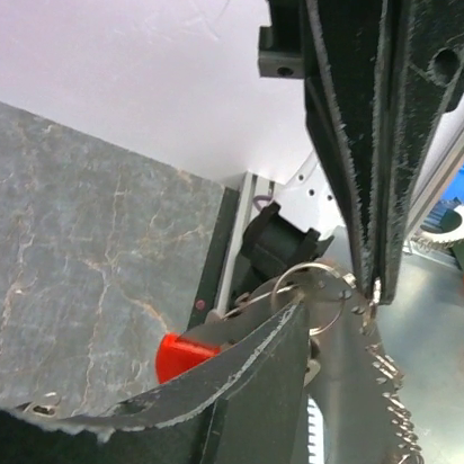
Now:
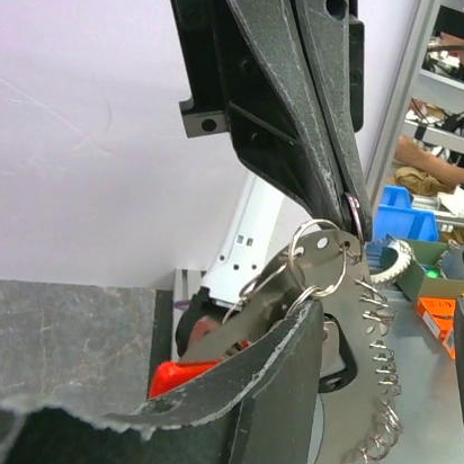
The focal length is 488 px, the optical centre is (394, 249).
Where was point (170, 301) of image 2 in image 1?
[236, 201]
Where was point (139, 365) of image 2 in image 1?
[196, 254]
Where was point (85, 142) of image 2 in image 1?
[198, 20]
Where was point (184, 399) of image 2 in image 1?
on the gripper
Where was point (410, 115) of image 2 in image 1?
out of view
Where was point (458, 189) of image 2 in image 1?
out of view
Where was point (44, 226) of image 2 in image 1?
[138, 94]
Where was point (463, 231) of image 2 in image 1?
out of view
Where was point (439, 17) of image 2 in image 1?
out of view
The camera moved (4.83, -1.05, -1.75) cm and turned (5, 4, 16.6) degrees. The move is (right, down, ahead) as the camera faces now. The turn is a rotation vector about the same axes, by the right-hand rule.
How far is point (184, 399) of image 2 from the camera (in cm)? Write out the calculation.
Same point in image 1: it moves with the camera, so can't triangulate
Estimated depth ≈ 7.7 cm
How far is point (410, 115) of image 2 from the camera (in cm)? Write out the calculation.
Same point in image 1: out of view, so can't triangulate
Estimated depth ≈ 98.2 cm
